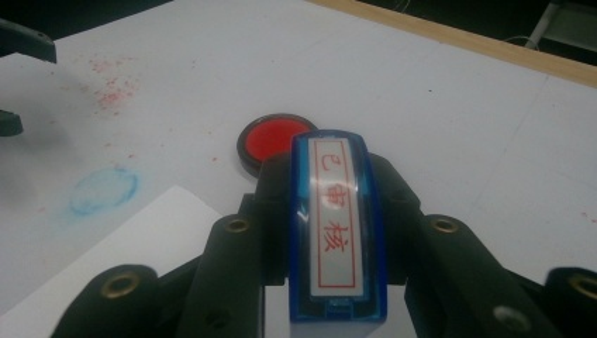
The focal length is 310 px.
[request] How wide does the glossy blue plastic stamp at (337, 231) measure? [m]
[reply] Somewhere near 0.023 m.
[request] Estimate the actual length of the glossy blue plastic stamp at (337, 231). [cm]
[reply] Around 5.2 cm, longest side.
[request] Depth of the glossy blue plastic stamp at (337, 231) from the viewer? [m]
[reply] It's 0.076 m away.
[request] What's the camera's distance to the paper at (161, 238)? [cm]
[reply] The camera is 20.3 cm from the paper at (161, 238).
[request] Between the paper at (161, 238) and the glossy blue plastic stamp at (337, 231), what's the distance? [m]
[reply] Close to 0.165 m.
